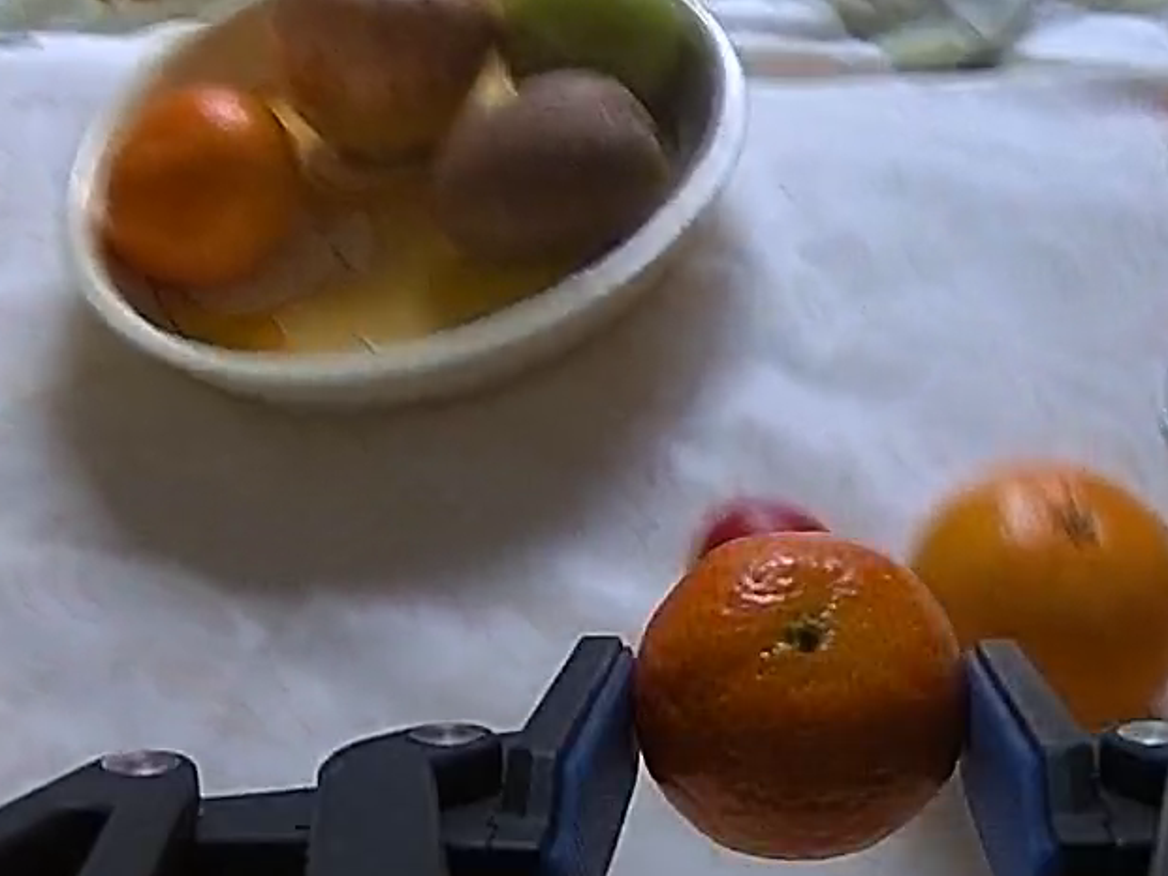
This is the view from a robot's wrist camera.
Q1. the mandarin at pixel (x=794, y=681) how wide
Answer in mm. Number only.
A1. 31

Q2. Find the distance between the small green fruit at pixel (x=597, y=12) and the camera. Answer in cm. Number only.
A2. 38.1

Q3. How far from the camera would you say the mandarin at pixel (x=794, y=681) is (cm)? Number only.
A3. 12.4

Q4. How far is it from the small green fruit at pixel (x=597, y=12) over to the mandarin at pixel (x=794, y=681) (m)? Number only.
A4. 0.290

